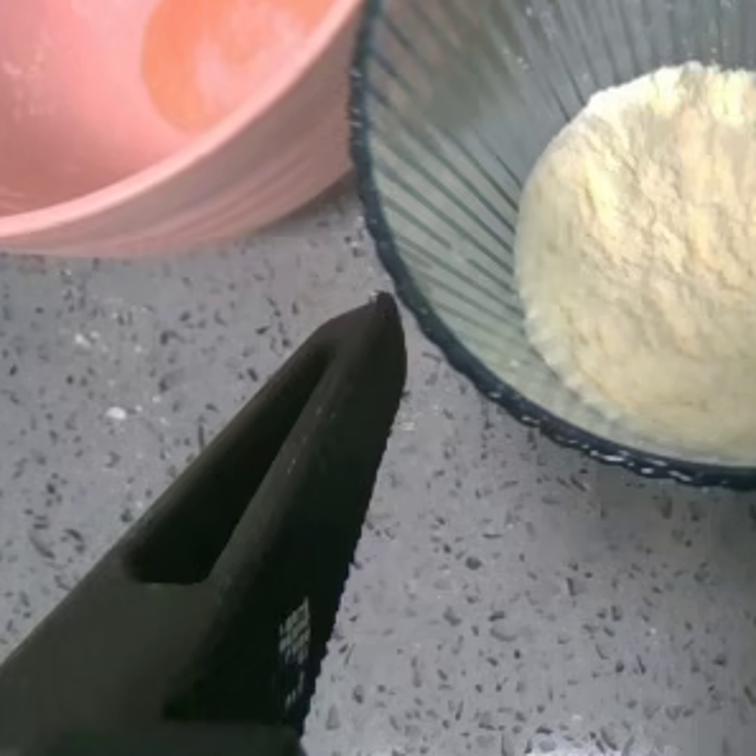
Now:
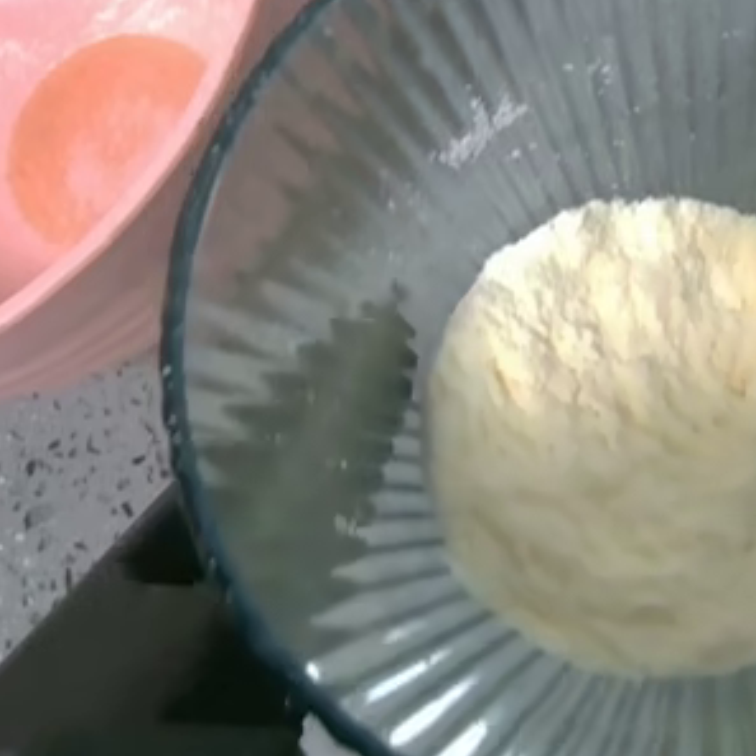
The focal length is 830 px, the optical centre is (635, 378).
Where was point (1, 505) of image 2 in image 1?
[139, 371]
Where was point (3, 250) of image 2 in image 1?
[141, 139]
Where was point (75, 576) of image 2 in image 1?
[207, 434]
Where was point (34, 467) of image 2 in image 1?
[167, 337]
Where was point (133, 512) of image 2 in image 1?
[258, 377]
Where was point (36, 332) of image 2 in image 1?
[223, 166]
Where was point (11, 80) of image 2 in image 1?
out of view
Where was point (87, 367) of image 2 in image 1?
[245, 219]
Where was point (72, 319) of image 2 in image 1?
[251, 158]
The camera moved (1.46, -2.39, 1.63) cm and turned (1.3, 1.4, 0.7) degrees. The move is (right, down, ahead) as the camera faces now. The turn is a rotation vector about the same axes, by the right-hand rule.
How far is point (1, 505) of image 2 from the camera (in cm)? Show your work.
Match in image 1: (139, 371)
Lens distortion: too large to triangulate
Depth by eye ≈ 18.1 cm
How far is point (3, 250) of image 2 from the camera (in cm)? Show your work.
Match in image 1: (141, 139)
Lens distortion: too large to triangulate
Depth by eye ≈ 18.4 cm
